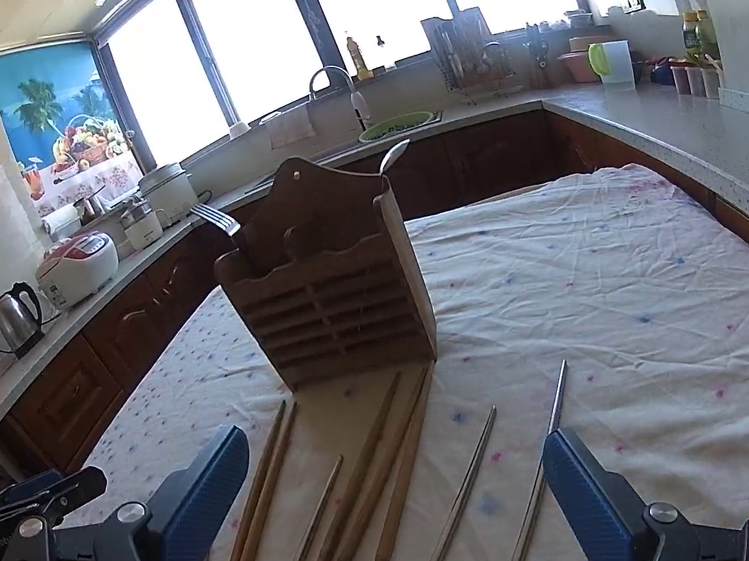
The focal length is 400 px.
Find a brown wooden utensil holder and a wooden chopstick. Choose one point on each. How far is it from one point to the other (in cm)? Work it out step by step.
Brown wooden utensil holder: pixel (324, 279), depth ≈ 29.5 cm
Wooden chopstick: pixel (273, 435), depth ≈ 31.3 cm
Offset in the image plane ≈ 13.4 cm
Depth offset = 31.3 − 29.5 = 1.8 cm
Total distance = √(offset in the image plane² + depth offset²) = √(13.4² + 1.8²) = 13.5 cm
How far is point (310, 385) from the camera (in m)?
0.357
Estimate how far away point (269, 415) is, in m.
0.340
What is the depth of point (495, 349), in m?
0.312
